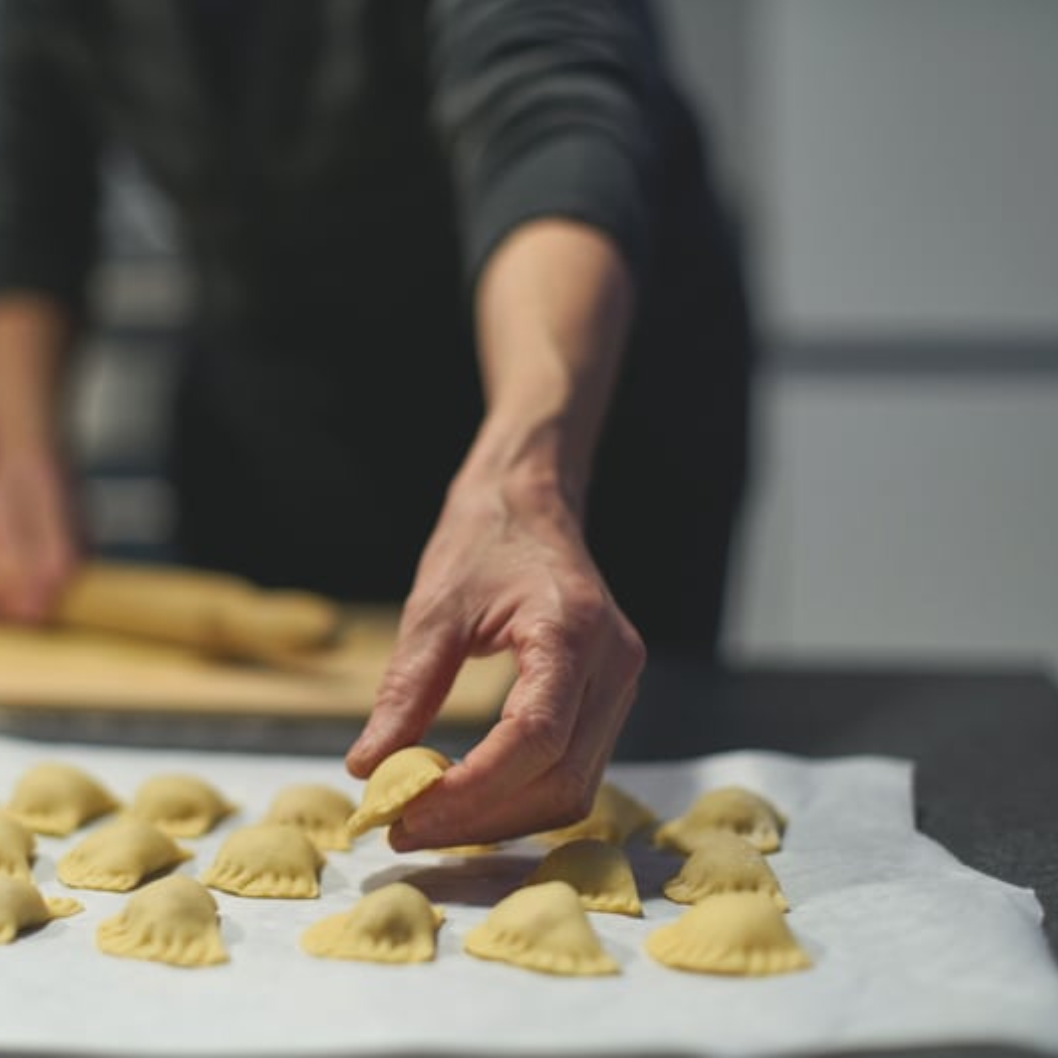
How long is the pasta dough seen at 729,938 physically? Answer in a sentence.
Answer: I'd guess 6 cm.
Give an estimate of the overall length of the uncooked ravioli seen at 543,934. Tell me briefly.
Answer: Best guess, 6 cm.
